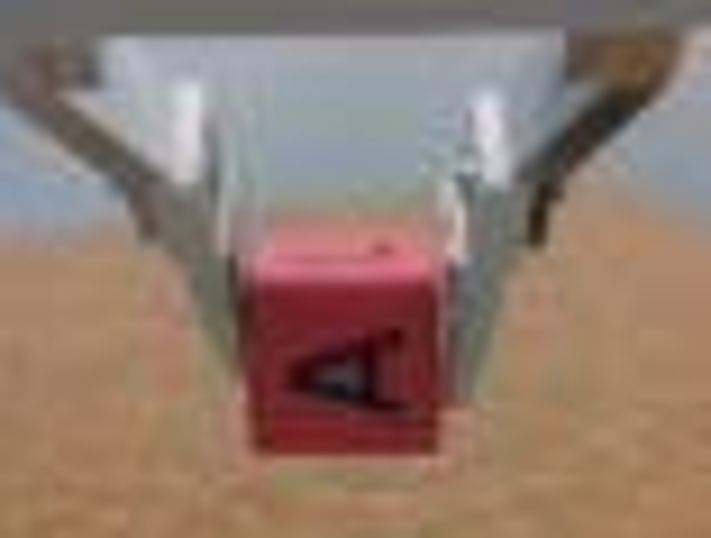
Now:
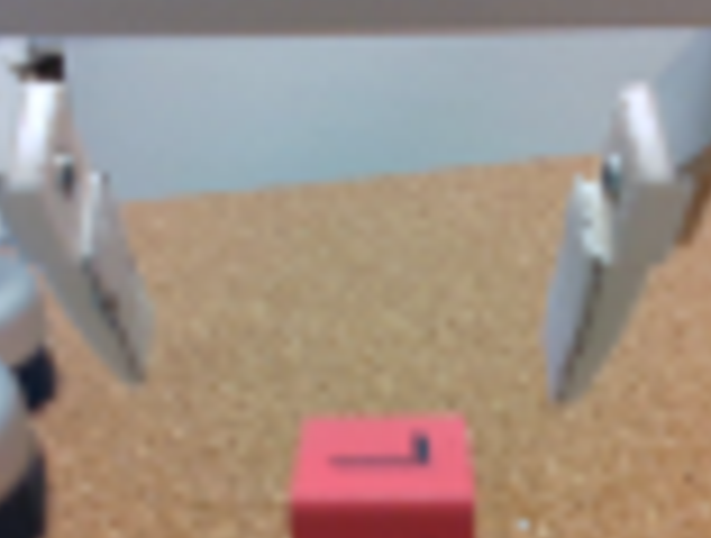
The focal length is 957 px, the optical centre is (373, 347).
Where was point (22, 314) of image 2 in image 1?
out of view
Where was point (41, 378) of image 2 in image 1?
out of view
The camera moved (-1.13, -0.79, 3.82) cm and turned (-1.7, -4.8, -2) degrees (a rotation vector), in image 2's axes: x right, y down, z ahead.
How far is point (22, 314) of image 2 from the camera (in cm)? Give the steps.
Match in image 1: out of view, so can't triangulate
Depth by eye: about 27.4 cm
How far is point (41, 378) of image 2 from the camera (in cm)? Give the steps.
Match in image 1: out of view, so can't triangulate
Depth by eye: about 27.9 cm
